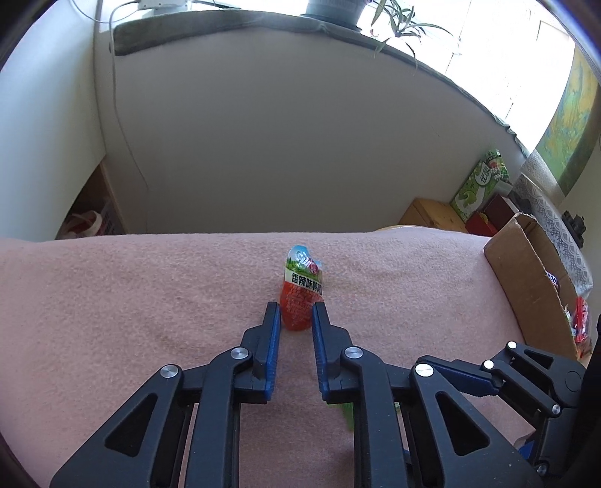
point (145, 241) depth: 14 cm
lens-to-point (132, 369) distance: 9 cm
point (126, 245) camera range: 13 cm
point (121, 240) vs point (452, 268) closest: point (121, 240)
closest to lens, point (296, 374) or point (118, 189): point (296, 374)
